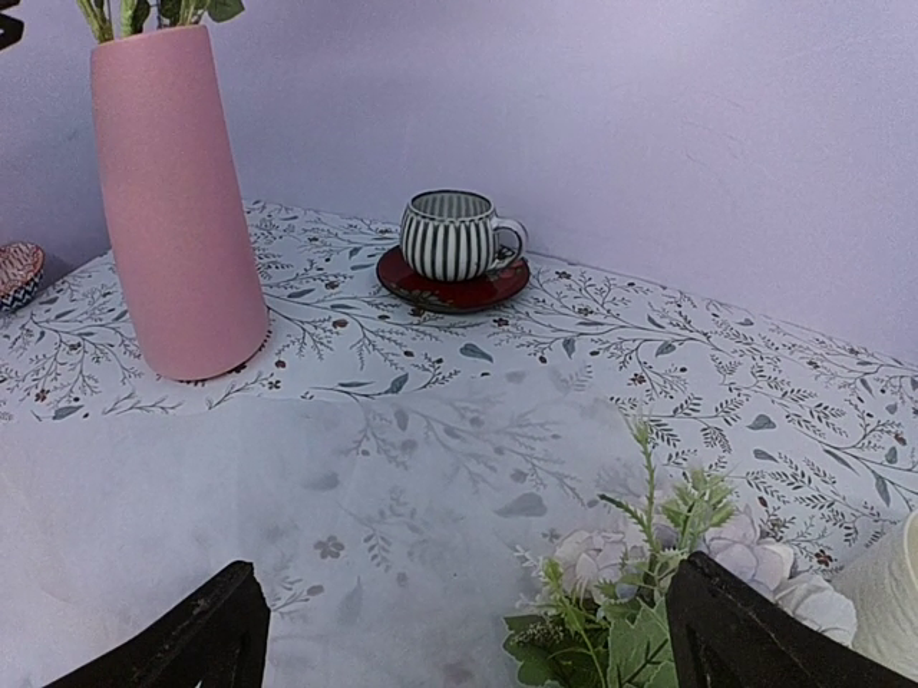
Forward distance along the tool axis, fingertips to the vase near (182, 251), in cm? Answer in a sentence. In the pointing direction, the distance still to close between the jaws and the vase near (182, 251) is 24.0 centimetres.
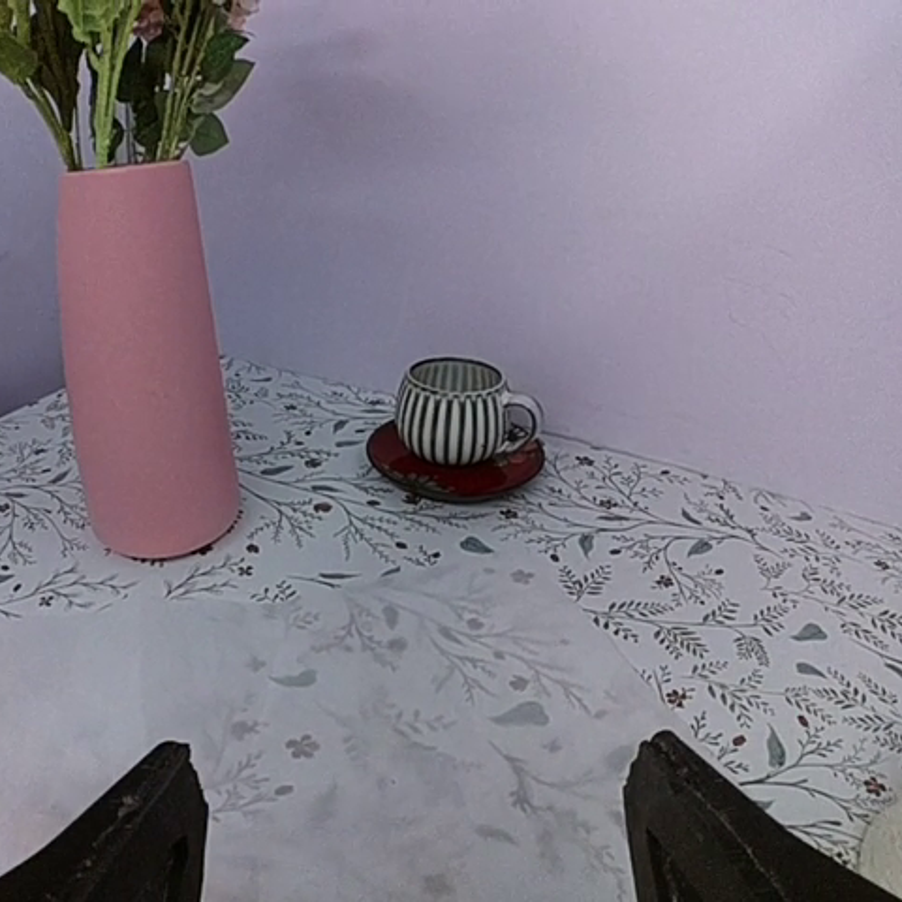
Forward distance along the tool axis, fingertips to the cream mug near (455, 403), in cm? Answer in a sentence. In the pointing direction, the distance still to close between the jaws and the cream mug near (455, 403) is 42.1 centimetres.
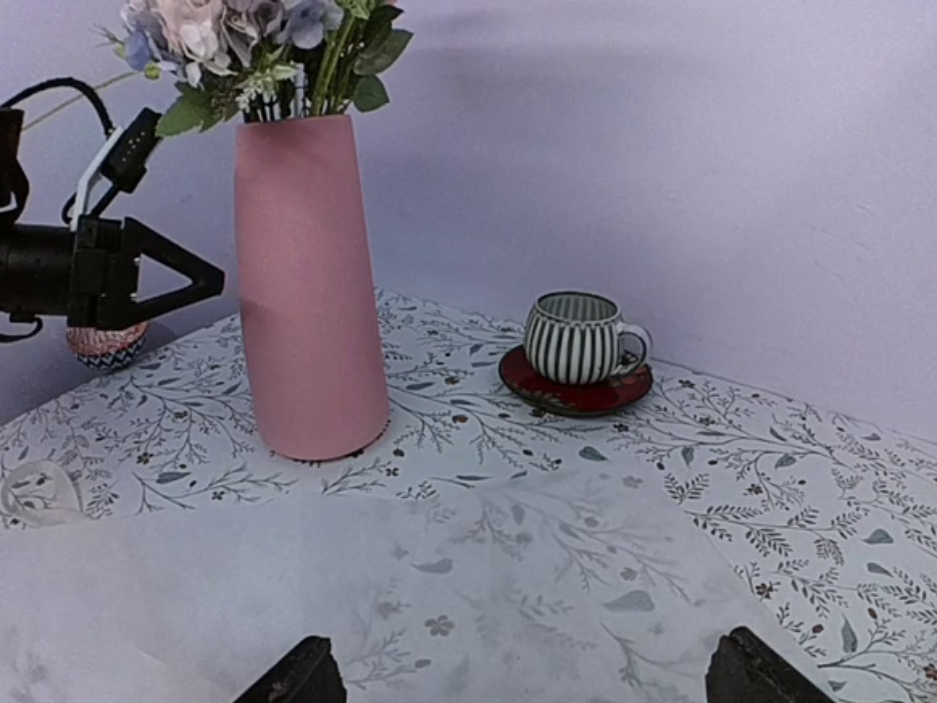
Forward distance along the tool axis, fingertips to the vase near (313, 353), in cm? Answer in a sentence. In the pointing direction, the distance still to close between the jaws and the vase near (313, 353) is 30.2 centimetres.
